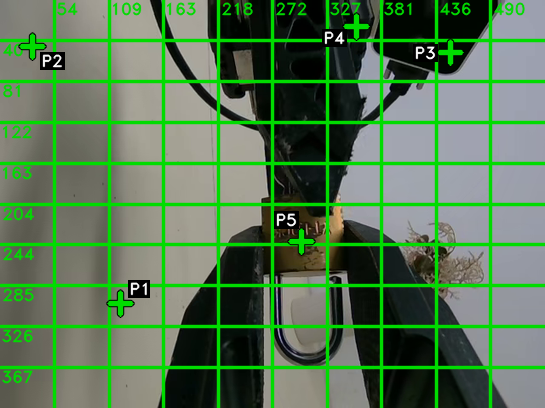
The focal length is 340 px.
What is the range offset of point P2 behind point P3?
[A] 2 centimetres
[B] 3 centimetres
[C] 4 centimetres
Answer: [C] 4 centimetres
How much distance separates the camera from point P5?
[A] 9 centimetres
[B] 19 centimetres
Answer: [A] 9 centimetres
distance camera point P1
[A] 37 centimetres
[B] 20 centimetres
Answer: [B] 20 centimetres
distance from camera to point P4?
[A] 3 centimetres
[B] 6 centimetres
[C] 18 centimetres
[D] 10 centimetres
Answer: [D] 10 centimetres
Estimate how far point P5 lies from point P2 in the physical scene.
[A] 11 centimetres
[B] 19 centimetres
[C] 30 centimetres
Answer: [B] 19 centimetres
